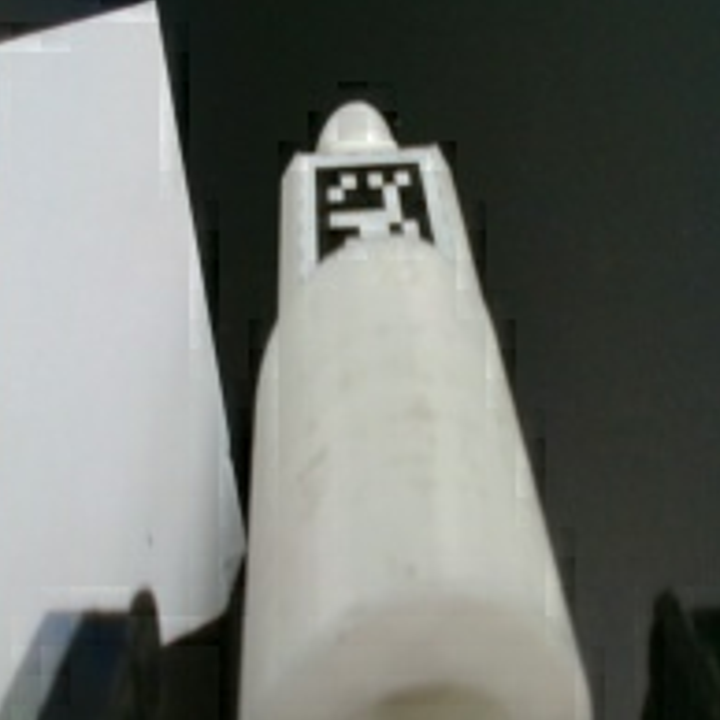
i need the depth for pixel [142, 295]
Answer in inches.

The camera is 5.5 inches from pixel [142, 295].

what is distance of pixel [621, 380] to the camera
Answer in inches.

That's 5.2 inches.

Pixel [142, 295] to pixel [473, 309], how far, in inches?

They're about 3.4 inches apart.

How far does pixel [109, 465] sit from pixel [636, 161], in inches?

The distance is about 5.7 inches.

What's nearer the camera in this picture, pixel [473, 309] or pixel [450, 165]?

It looks like pixel [473, 309] is nearer.

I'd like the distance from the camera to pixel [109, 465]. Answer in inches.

I'd estimate 4.7 inches.

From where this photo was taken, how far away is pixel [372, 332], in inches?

Roughly 3.0 inches from the viewpoint.

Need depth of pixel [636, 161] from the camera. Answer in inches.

Somewhere near 6.5 inches.

